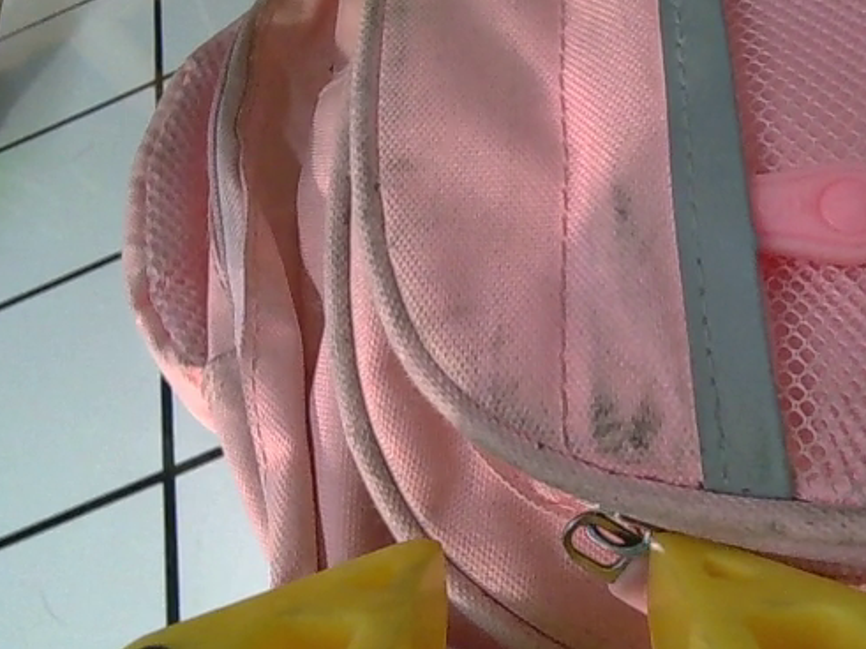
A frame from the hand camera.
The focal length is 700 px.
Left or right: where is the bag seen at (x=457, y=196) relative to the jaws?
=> left
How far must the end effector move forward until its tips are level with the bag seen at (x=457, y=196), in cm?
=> 3 centimetres
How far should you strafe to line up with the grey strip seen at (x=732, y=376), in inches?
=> 1 inch to the right
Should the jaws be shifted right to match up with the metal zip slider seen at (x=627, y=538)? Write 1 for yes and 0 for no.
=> 1
